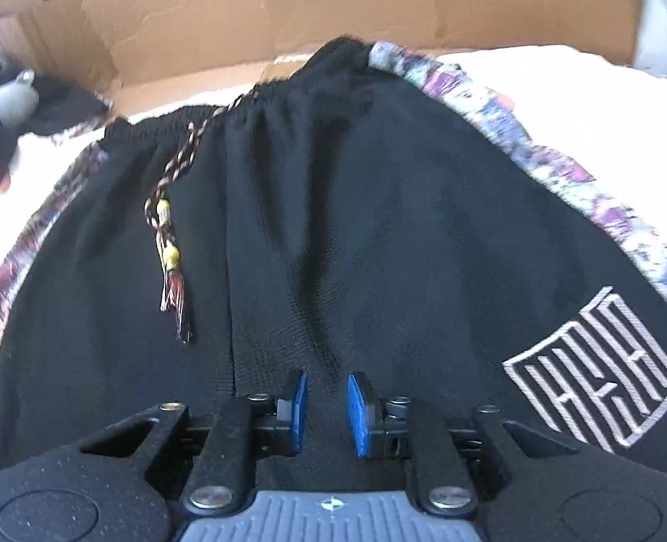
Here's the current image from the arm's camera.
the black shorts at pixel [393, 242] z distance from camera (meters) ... 0.232
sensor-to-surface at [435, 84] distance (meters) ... 0.293
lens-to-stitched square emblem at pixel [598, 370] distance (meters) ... 0.168
